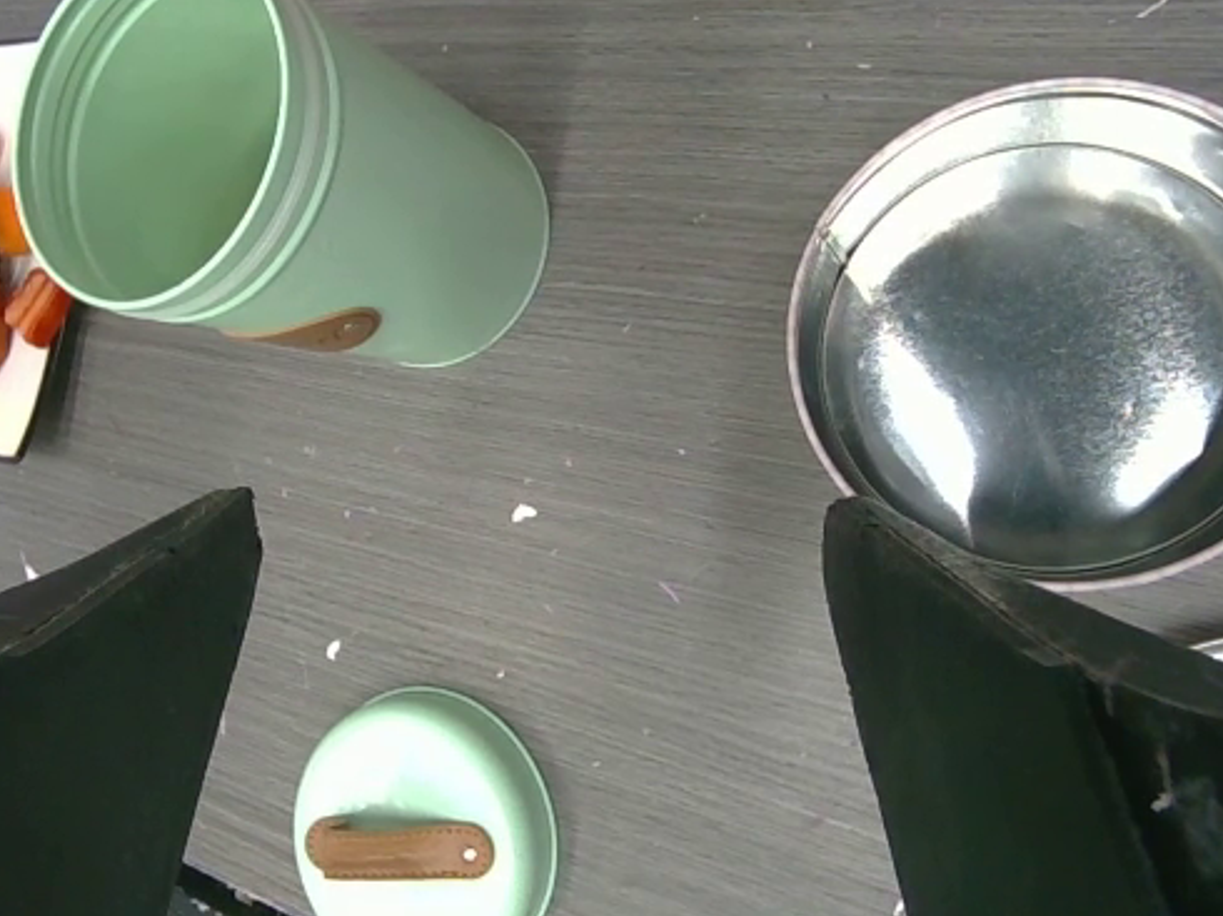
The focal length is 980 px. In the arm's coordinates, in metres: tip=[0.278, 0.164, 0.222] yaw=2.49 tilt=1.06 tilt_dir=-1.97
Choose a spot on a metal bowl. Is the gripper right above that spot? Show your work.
Metal bowl: at (1071, 338)
Where the gripper would land: (795, 523)
Offset right in the image ~ 0.088 m
Offset up in the image ~ 0.056 m
Image right, in the arm's axes = (cos(yaw), sin(yaw)) = (cos(2.49), sin(2.49)) = (-0.795, 0.606)
Image up, in the arm's axes = (-sin(yaw), cos(yaw)) = (-0.606, -0.795)
Move = offset right * image right + offset up * image up = 0.088 * (-0.795, 0.606) + 0.056 * (-0.606, -0.795) = (-0.104, 0.009) m
Goal = tip + move = (0.278, 0.164) + (-0.104, 0.009) = (0.174, 0.173) m
Distance to move = sqrt((-0.104)**2 + 0.009**2) = 0.104 m
Lined up (within 0.02 m)? 0.104 >= 0.02, so no
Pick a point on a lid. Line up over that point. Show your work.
Lid: at (423, 779)
Where the gripper would land: (795, 523)
Offset right in the image ~ -0.136 m
Offset up in the image ~ -0.094 m
Image right, in the arm's axes = (cos(yaw), sin(yaw)) = (cos(2.49), sin(2.49)) = (-0.795, 0.606)
Image up, in the arm's axes = (-sin(yaw), cos(yaw)) = (-0.606, -0.795)
Move = offset right * image right + offset up * image up = -0.136 * (-0.795, 0.606) + (-0.094) * (-0.606, -0.795) = (0.165, -0.008) m
Goal = tip + move = (0.278, 0.164) + (0.165, -0.008) = (0.443, 0.156) m
Distance to move = sqrt(0.165**2 + (-0.008)**2) = 0.165 m
Lined up before moving (within 0.02 m)? 0.165 >= 0.02, so no
